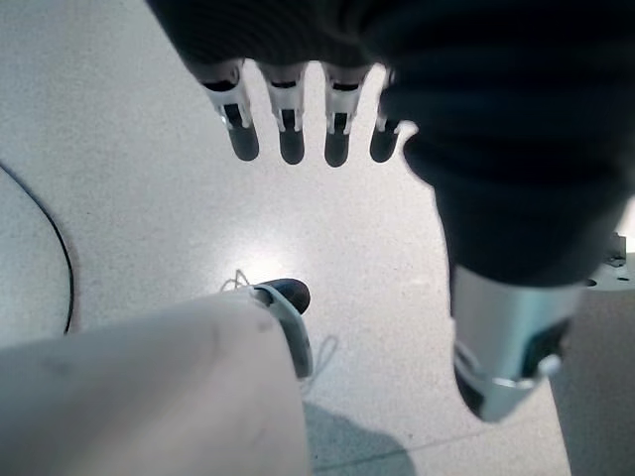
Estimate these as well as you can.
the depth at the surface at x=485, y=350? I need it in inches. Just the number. 2.6
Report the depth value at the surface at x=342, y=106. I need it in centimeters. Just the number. 13.7
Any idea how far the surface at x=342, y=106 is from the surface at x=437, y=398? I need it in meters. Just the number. 0.388
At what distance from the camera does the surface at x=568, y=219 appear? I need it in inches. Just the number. 2.0
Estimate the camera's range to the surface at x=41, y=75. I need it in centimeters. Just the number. 44.0
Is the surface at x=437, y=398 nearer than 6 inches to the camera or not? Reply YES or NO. NO
